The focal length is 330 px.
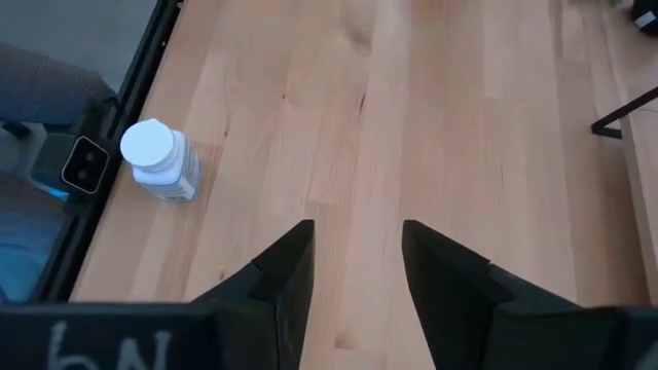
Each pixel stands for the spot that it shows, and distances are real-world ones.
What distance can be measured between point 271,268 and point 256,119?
12.22 inches

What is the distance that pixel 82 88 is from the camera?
0.332 meters

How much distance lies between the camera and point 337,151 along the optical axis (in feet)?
1.184

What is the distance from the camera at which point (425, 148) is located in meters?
0.372

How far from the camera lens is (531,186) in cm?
36.9

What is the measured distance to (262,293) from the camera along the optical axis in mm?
64

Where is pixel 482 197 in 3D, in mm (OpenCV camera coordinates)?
(165, 14, 358)

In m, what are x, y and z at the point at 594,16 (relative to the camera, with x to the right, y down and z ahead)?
(0.373, -0.234, 0.467)

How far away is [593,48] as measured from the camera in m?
0.447

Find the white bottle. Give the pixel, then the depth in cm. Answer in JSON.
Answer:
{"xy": [159, 161], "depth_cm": 25.7}

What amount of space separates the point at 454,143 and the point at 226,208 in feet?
0.839

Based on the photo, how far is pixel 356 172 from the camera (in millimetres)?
355

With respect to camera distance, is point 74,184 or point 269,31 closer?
point 74,184

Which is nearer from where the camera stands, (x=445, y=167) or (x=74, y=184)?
(x=74, y=184)

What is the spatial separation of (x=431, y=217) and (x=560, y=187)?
0.518 feet

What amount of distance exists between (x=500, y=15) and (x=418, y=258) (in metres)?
0.481

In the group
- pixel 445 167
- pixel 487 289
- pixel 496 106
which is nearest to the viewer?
pixel 487 289

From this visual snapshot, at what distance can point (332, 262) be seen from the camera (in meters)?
0.322
